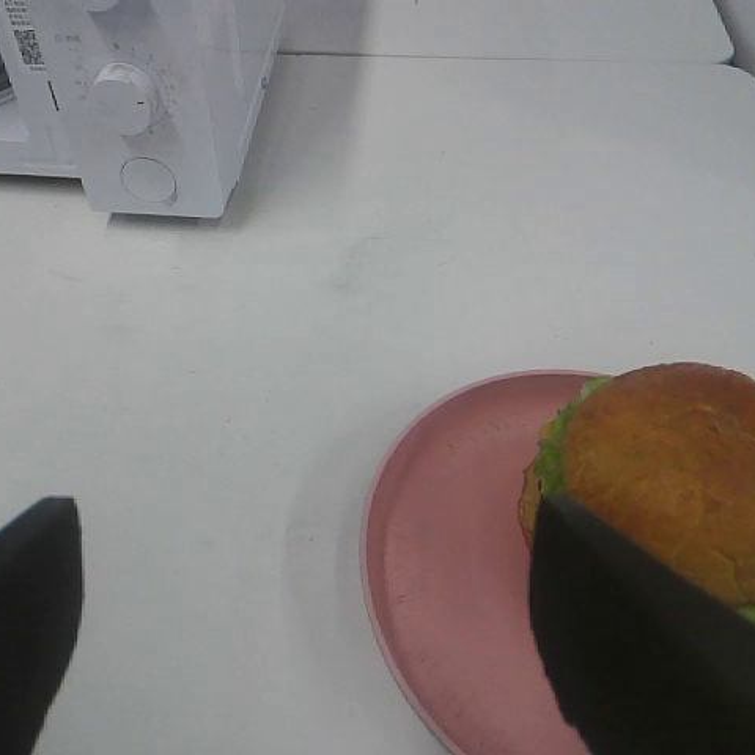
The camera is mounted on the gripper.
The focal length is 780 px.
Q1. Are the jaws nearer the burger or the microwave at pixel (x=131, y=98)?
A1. closer: the burger

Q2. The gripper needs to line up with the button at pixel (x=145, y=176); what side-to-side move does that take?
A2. Just about 0.10 m left.

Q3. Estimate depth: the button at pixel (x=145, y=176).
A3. It's about 0.51 m away.

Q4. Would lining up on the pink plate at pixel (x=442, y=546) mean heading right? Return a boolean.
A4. True

